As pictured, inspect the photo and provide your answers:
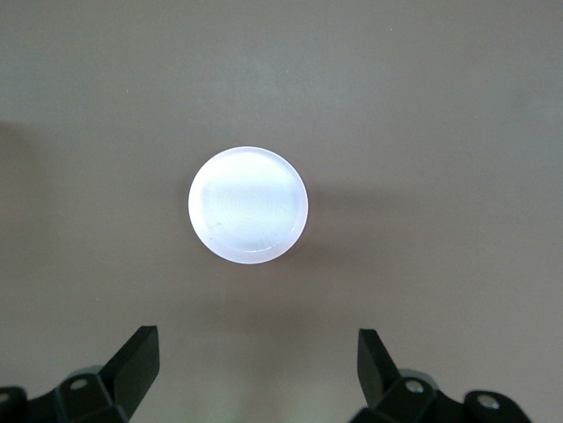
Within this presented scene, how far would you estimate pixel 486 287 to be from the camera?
0.574 meters

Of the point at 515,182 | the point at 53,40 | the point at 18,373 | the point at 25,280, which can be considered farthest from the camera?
the point at 18,373

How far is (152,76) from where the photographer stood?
1.652ft

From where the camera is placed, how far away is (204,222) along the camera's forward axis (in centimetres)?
54.4

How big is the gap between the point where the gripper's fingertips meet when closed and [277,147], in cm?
39.6

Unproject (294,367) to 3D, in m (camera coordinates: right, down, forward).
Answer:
(0.019, 0.278, 0.610)

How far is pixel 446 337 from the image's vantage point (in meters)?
0.594

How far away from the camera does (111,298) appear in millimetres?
581

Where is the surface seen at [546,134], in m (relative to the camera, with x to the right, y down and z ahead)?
(0.405, -0.121, 0.520)

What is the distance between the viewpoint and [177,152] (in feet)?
1.734

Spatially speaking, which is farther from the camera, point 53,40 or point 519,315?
point 519,315

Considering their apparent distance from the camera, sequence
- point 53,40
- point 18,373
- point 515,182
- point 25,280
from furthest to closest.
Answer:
point 18,373
point 25,280
point 515,182
point 53,40

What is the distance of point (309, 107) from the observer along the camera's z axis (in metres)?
0.513

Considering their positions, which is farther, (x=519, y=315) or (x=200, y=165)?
(x=519, y=315)

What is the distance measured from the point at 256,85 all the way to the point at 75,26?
27.4 centimetres

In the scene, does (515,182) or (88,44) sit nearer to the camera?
(88,44)

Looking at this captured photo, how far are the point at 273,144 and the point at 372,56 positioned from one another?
7.65 inches

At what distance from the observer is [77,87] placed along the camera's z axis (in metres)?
0.507

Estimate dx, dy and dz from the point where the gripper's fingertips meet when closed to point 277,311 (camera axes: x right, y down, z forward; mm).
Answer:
(0, 110, 422)

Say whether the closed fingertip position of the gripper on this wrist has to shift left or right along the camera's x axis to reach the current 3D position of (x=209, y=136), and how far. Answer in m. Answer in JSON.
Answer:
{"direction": "left", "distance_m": 0.103}

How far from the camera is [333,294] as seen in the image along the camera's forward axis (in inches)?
22.78

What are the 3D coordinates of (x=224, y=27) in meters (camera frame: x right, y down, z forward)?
(-0.085, -0.267, 0.489)

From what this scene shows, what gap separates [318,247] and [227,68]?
1.017ft

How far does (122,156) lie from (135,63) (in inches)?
5.53

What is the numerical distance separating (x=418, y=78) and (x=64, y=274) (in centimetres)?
65.1

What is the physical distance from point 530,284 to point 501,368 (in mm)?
164

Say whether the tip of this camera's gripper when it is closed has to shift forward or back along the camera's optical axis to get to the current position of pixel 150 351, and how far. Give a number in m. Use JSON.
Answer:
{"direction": "back", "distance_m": 0.020}
